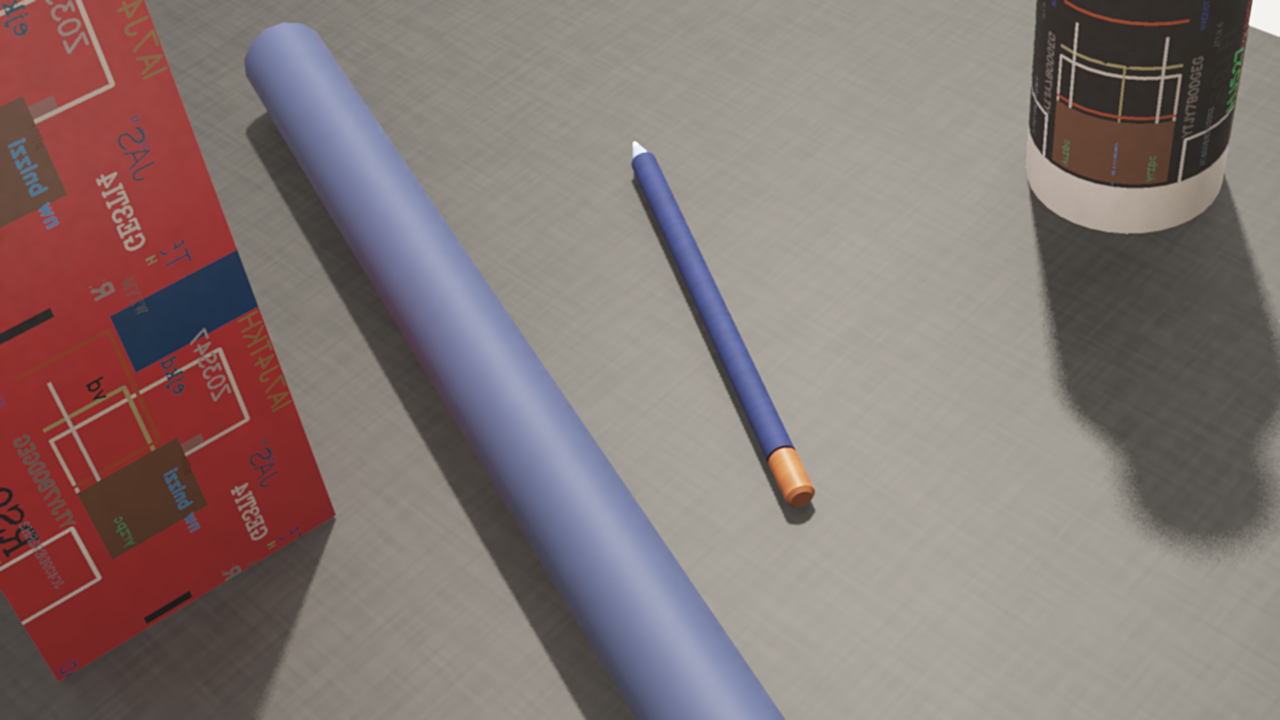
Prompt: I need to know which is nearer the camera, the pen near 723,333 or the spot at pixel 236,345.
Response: The spot at pixel 236,345

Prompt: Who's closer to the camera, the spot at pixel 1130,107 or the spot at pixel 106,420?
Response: The spot at pixel 106,420

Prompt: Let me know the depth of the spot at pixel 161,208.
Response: 329mm

